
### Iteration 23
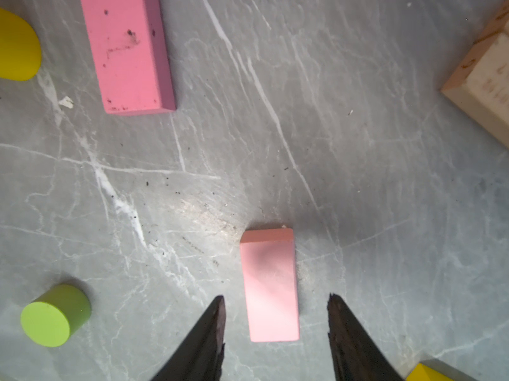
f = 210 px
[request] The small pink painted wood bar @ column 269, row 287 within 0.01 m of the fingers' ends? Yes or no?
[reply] no

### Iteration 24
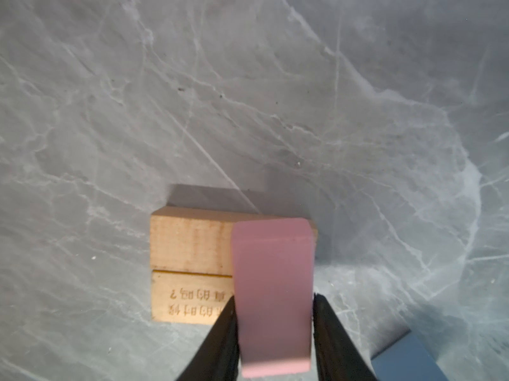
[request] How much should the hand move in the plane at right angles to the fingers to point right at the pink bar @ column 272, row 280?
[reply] left by 0.001 m, up by 0.022 m

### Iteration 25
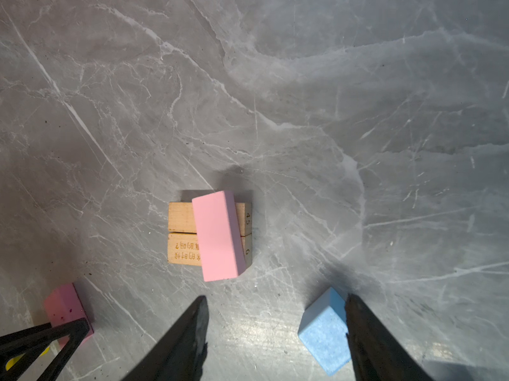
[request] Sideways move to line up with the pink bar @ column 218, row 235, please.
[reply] left by 0.042 m

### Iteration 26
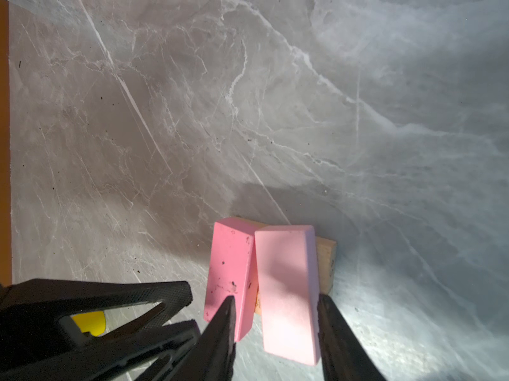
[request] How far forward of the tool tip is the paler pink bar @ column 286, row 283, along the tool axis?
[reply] about 0.013 m
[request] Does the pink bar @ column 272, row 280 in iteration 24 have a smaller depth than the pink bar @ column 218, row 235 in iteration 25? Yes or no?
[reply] yes
